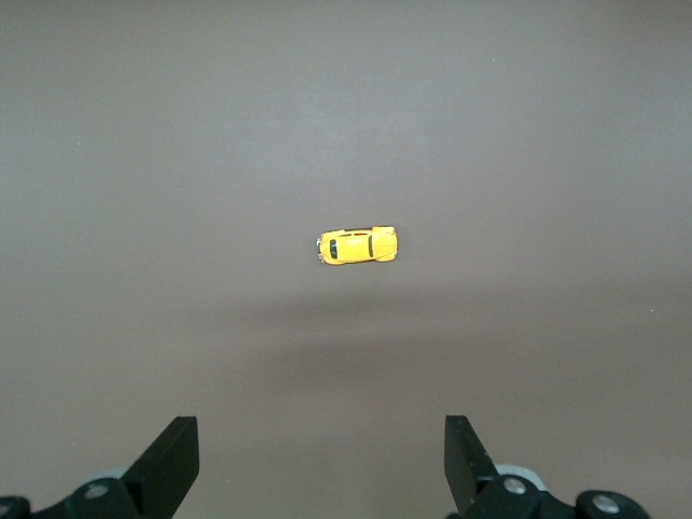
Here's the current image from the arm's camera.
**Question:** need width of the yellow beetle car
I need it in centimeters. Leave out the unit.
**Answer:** 4.3

